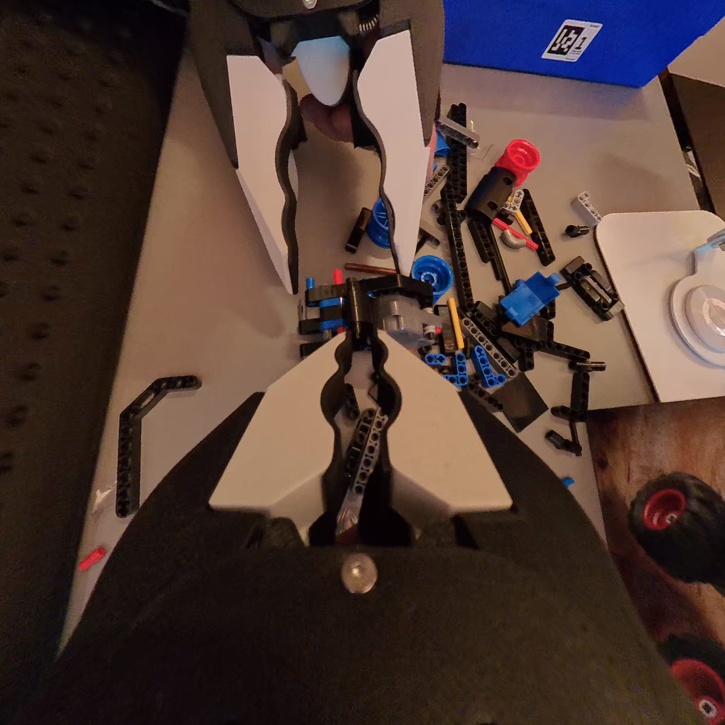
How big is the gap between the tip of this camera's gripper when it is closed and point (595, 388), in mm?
203

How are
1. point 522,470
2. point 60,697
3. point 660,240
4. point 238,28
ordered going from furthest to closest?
1. point 660,240
2. point 238,28
3. point 522,470
4. point 60,697

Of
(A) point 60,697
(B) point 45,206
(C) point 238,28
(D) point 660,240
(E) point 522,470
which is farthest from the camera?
(D) point 660,240

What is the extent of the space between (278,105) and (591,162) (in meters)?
0.322

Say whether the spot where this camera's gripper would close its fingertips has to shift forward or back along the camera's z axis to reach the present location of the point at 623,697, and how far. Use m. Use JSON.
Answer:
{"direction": "back", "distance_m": 0.114}

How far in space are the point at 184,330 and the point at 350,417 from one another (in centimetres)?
11.9

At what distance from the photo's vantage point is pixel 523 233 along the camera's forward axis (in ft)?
0.859

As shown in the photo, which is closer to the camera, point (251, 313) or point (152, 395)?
point (152, 395)

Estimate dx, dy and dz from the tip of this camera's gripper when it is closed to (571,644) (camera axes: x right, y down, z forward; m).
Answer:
(0.028, 0.054, -0.110)

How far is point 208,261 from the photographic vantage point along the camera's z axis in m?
0.205

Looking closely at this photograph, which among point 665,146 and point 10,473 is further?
point 665,146

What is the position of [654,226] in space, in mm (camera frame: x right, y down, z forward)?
(277, -129, 289)

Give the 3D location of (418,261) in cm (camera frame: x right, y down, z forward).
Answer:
(3.9, -7.0, 21.1)

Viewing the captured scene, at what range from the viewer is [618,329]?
25.6cm

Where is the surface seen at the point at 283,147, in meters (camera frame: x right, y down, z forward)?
(-0.038, -0.102, 0.145)

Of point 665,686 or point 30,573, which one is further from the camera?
point 30,573

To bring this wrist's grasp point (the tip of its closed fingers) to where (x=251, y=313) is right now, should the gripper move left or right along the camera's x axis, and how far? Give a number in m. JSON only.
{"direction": "left", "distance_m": 0.074}

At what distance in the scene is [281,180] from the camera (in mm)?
146

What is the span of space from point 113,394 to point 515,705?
0.704ft

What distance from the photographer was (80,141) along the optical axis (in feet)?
0.615

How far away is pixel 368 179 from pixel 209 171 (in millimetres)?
120

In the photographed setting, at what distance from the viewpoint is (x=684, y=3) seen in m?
0.266

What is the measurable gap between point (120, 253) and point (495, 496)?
23.2 centimetres

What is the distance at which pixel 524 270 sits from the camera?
25.3 centimetres

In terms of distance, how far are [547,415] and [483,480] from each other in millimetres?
190

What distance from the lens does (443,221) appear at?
0.243 metres

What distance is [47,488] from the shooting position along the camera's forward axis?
0.146 metres
